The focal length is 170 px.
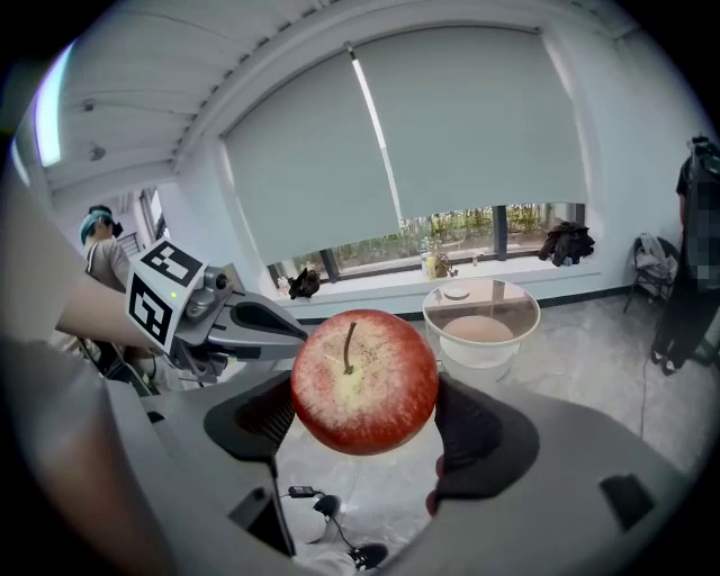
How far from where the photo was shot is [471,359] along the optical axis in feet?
2.704

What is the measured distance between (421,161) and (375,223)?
68.1 centimetres

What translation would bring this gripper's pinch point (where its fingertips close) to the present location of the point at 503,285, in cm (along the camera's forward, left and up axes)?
(86.7, -98.0, 8.3)

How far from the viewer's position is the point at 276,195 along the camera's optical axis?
1.679 meters

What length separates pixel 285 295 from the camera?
2.190 metres

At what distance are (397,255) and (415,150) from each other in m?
1.053

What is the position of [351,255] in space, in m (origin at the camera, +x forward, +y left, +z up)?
(2.004, 0.124, 0.401)

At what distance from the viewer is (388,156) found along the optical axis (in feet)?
4.031

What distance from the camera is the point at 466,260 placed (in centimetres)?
154.1

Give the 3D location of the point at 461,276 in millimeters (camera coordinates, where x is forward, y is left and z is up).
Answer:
(1364, -874, 116)

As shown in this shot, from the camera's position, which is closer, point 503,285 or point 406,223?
point 503,285

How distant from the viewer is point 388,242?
1805mm

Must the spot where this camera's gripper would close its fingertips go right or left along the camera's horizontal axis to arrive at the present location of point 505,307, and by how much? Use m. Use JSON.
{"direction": "right", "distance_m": 0.954}

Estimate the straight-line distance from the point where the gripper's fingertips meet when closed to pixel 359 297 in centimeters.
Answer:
162.1

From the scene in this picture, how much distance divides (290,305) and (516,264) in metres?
2.536

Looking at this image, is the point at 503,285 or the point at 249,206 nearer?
the point at 503,285

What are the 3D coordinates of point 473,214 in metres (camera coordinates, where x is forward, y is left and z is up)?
(1.408, -1.082, 0.733)

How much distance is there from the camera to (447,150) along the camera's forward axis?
1.069 metres

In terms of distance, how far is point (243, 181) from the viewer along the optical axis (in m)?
1.694

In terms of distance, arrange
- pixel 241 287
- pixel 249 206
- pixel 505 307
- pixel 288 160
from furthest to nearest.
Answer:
pixel 241 287, pixel 249 206, pixel 288 160, pixel 505 307

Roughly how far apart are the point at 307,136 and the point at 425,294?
1.911m

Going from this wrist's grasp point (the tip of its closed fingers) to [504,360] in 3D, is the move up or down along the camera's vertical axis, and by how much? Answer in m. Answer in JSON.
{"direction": "down", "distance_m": 0.352}

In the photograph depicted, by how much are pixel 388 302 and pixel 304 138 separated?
1.847 meters

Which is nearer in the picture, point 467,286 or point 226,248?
point 467,286

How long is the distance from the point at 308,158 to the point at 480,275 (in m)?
1.944

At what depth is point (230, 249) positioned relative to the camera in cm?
202.9

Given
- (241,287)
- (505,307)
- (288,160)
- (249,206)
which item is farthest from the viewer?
(241,287)
